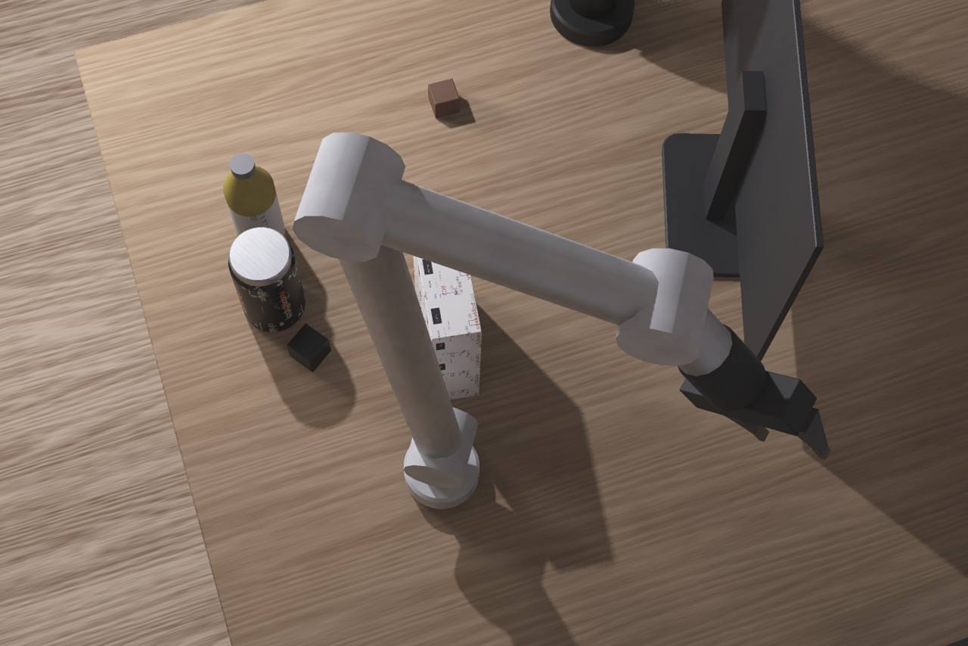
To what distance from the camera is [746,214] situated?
167.6cm

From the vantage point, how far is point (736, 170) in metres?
1.699

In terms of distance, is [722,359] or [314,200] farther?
[722,359]

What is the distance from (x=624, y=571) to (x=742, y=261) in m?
0.417

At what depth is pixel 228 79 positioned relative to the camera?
190.7 cm

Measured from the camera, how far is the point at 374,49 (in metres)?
1.933

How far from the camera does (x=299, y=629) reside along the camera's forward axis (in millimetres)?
1594

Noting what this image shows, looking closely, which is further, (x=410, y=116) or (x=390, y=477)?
(x=410, y=116)

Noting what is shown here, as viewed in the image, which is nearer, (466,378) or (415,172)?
(466,378)

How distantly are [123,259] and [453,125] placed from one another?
119.9cm

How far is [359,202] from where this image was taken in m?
1.030

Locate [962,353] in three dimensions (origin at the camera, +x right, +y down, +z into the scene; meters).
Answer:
(0.628, 0.040, 1.756)

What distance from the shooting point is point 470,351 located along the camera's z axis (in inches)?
62.21

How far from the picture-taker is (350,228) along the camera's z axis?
1028 millimetres

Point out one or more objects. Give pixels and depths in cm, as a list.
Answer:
- jar (267, 279): 161.4 cm

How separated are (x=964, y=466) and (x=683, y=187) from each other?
51.7 cm

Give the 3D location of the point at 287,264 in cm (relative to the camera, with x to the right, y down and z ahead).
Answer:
(-23.8, -7.1, 162.4)

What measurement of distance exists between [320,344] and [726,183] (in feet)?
1.843
